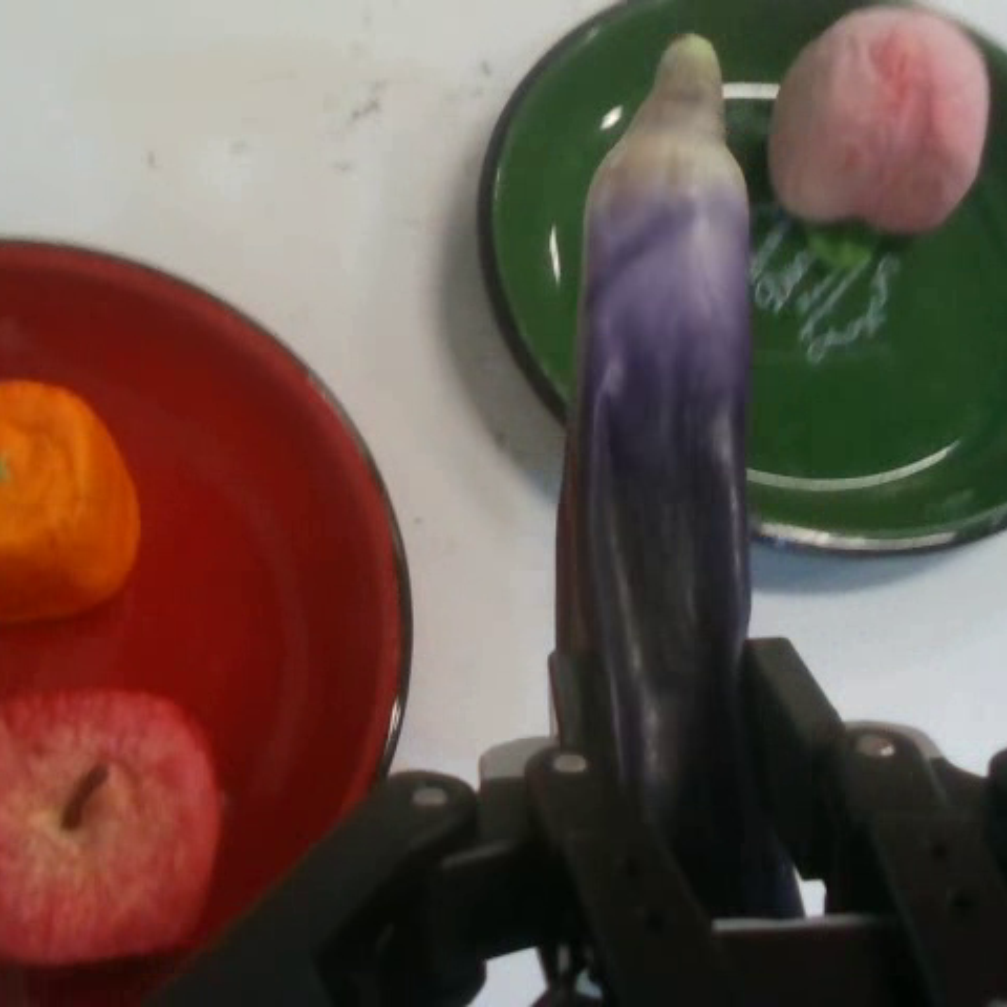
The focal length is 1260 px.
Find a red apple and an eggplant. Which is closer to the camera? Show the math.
Red apple: at (80, 798), depth ~ 29.9 cm
Eggplant: at (655, 525), depth ~ 17.7 cm
Comparison: 17.7 < 29.9
Closer to the camera: eggplant
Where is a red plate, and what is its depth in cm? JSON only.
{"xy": [263, 609], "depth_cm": 37.8}
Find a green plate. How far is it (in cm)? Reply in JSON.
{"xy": [934, 368], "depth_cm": 43.0}
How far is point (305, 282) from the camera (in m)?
0.427
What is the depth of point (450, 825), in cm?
12.8
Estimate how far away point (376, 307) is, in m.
0.426
